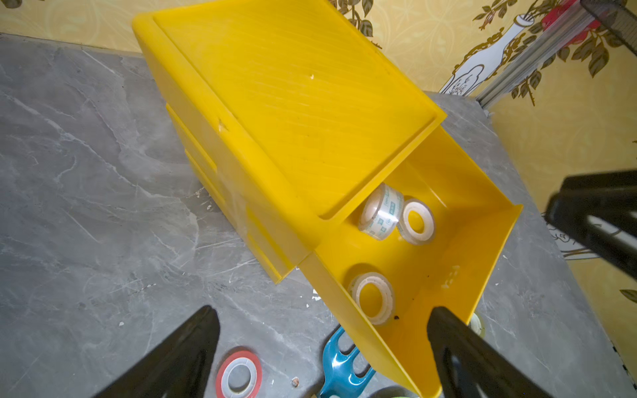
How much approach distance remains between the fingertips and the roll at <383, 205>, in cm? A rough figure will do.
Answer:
11
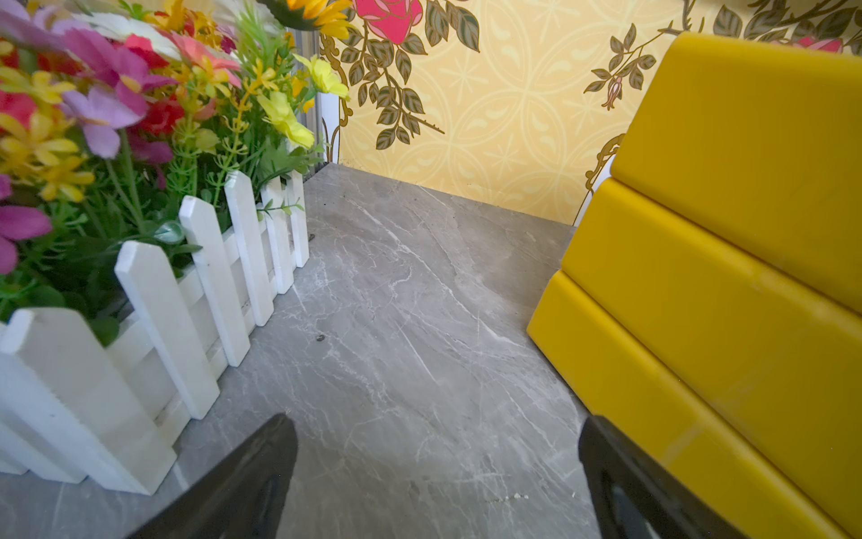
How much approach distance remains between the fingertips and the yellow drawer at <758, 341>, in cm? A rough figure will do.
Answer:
5
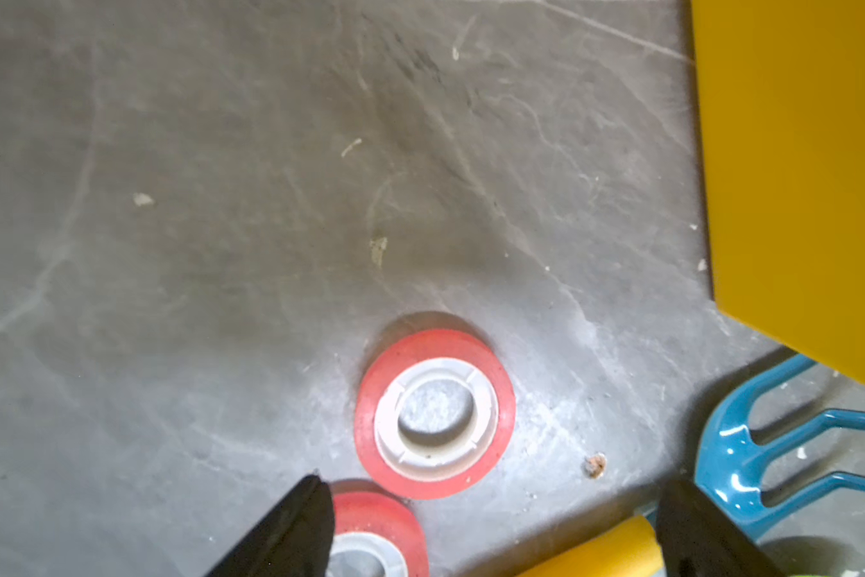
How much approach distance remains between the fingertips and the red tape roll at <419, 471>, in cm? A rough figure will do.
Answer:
4
